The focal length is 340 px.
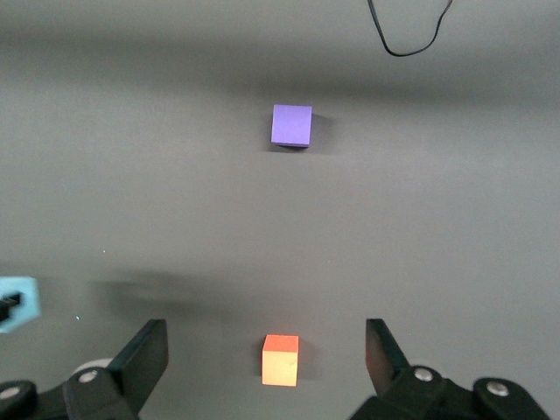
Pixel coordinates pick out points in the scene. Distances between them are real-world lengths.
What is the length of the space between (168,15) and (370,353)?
0.65 metres

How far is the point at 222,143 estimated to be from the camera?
0.61 m

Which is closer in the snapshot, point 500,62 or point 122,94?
point 500,62

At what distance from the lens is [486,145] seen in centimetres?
56.9

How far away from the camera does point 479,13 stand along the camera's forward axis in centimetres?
54.9

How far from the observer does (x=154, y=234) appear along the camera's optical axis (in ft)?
2.08

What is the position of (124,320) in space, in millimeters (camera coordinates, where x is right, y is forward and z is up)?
(-309, 659, -214)

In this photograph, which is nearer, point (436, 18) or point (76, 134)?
point (436, 18)

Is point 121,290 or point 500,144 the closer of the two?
point 500,144

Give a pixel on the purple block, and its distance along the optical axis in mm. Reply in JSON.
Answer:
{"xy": [291, 124], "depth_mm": 534}

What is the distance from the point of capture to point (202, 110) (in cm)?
60.2

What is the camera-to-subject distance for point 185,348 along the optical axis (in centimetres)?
65.4

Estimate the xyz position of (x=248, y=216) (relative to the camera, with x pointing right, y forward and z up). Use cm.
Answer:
(-6.2, 61.6, -0.9)

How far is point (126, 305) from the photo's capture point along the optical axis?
655 millimetres

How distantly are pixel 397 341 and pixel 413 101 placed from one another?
42.7 cm

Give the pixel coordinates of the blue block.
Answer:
(30, 296)

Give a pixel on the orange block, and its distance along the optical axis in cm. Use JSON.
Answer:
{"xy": [281, 360], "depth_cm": 58.0}

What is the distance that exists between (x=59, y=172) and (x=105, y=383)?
0.66m

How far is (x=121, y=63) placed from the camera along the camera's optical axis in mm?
606

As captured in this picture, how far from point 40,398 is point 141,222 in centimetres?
56.2
